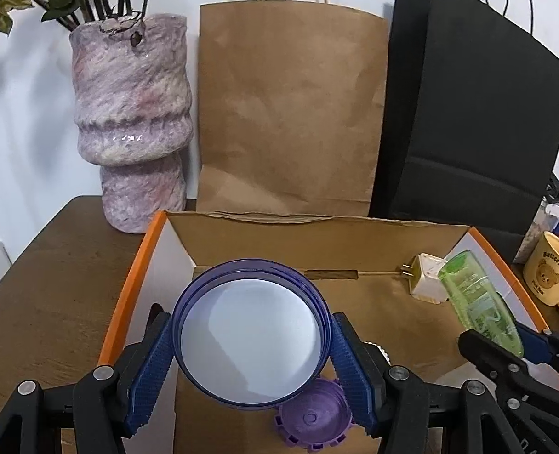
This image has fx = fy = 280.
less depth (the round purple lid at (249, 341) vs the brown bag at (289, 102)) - The round purple lid.
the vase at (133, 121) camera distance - 217 millimeters.
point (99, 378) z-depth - 61 millimeters.
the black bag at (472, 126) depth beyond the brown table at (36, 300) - 36 millimeters.
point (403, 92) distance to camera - 243 millimeters.
